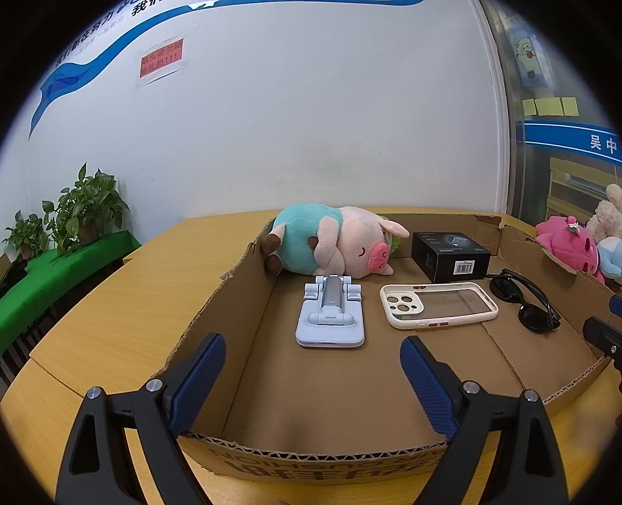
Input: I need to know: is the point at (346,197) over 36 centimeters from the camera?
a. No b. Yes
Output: b. Yes
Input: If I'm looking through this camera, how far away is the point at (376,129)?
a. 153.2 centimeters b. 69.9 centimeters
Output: b. 69.9 centimeters
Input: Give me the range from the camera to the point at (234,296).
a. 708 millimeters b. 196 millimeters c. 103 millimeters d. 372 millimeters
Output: b. 196 millimeters
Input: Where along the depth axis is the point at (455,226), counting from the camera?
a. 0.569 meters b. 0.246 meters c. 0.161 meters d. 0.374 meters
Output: d. 0.374 meters
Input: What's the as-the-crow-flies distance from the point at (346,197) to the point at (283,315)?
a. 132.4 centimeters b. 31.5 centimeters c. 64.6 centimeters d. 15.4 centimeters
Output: c. 64.6 centimeters
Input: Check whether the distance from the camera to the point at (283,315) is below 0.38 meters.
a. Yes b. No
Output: a. Yes
